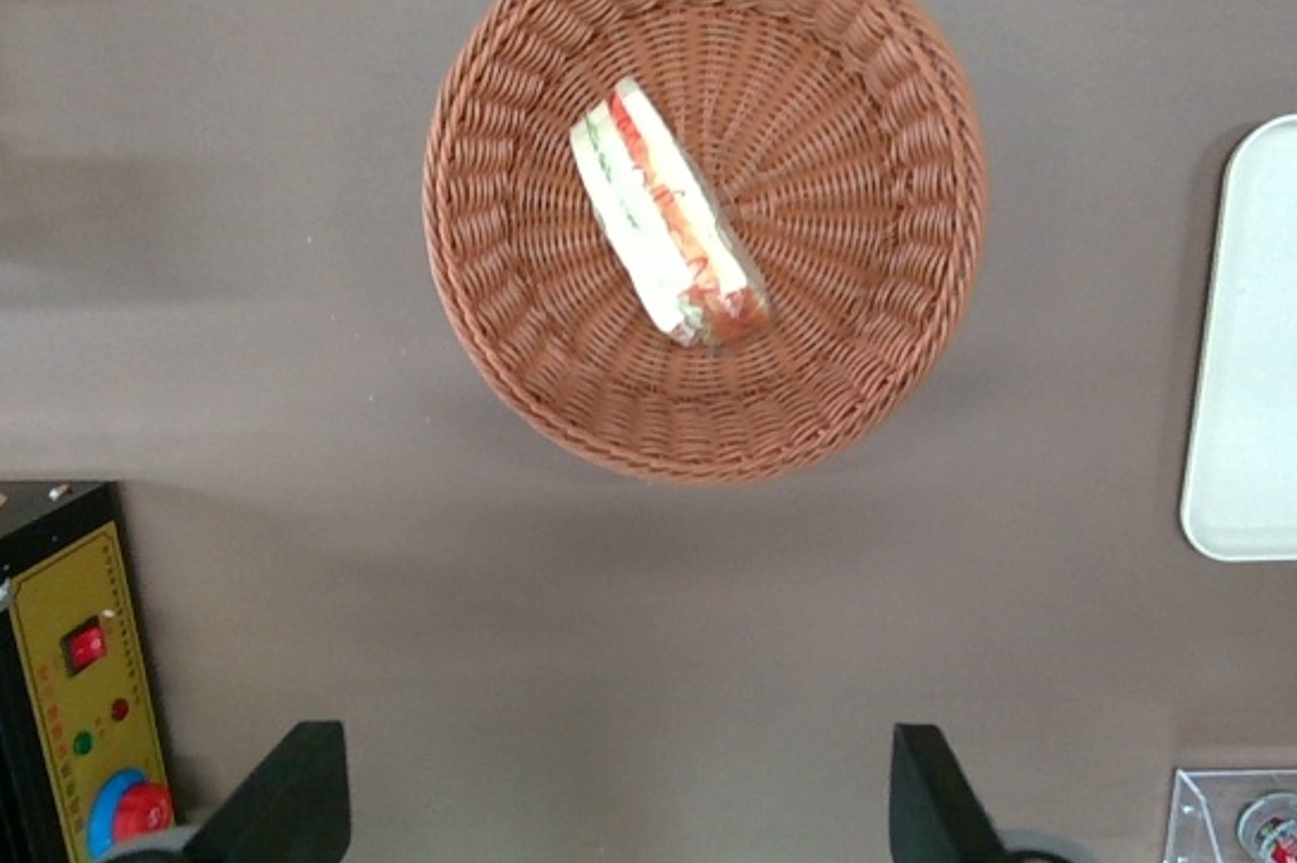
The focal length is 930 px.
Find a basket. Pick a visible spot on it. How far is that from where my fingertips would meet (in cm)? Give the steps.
Where the fingertips would meet: at (626, 737), depth ≈ 16.3 cm
Basket: at (880, 311), depth ≈ 52.2 cm
Forward = object depth - fingertip depth = 52.2 - 16.3 = 35.9 cm
Right of the fingertips ≈ 11.7 cm
Down from the fingertips ≈ -12.6 cm
Total distance = sqrt(forward^2 + right^2 + down^2) = sqrt(35.9^2 + 11.7^2 + (-12.6)^2) = 39.8 cm
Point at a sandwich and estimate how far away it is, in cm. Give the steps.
Pixel: (666, 215)
Edges: (613, 248), (706, 194)
Size in pixels = sqrt((706 - 613)^2 + (248 - 194)^2) = 108 px
Physical size ≈ 5.1 cm
Distance = focal length * physical size / size in pixels = 930 * 5.1 / 108 = 43.9 cm
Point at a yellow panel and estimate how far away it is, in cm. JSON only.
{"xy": [70, 692], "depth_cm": 53.7}
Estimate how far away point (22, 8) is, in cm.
50.7
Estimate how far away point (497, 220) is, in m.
0.515
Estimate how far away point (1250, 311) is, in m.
0.539
